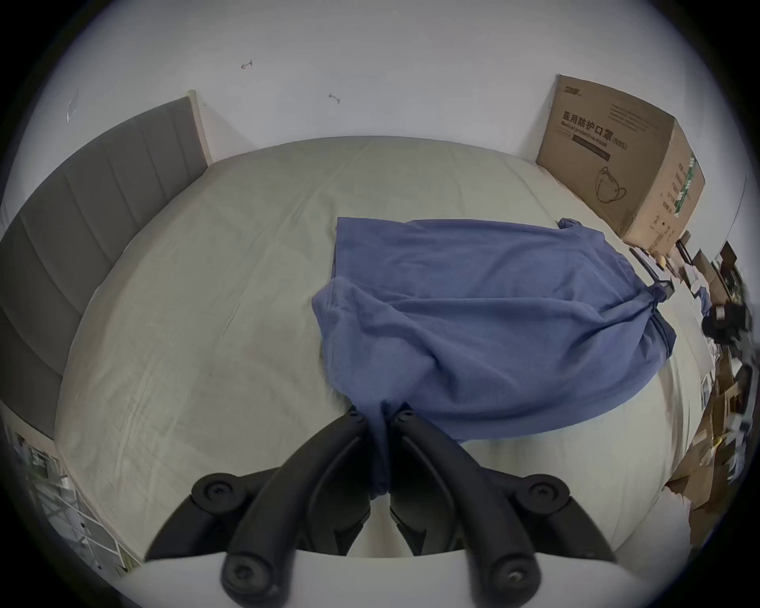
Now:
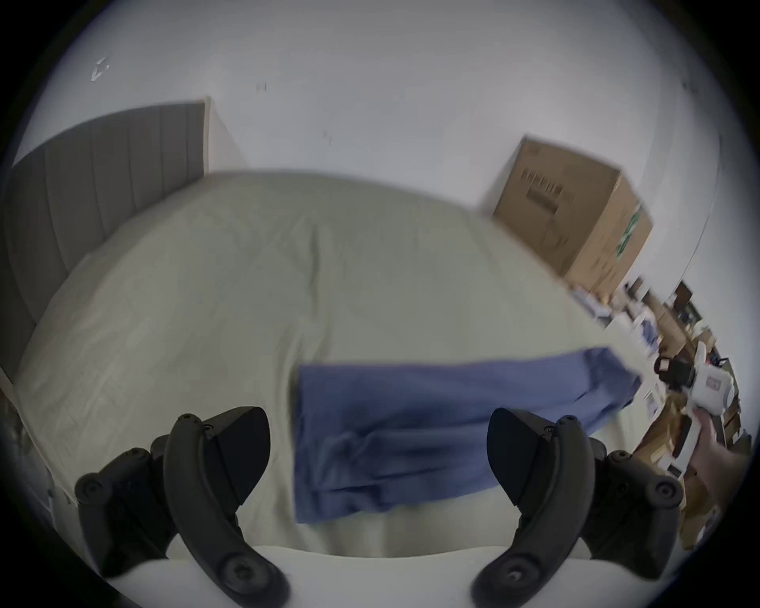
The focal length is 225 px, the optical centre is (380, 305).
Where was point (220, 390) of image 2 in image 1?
[240, 460]
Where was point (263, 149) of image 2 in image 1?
[266, 127]
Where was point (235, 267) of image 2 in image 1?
[236, 289]
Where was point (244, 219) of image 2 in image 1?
[246, 217]
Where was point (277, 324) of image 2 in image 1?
[291, 370]
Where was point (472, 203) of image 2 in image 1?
[511, 149]
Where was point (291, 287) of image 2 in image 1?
[304, 310]
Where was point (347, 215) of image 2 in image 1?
[370, 185]
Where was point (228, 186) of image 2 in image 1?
[231, 177]
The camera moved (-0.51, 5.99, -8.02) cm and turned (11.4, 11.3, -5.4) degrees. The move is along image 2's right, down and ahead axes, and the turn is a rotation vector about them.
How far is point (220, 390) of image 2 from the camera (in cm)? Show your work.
Same point in image 1: (240, 460)
Lens distortion: too large to triangulate
Estimated depth ≈ 15.9 cm
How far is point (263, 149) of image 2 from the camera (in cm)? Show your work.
Same point in image 1: (266, 127)
Lens distortion: too large to triangulate
Estimated depth ≈ 76.1 cm
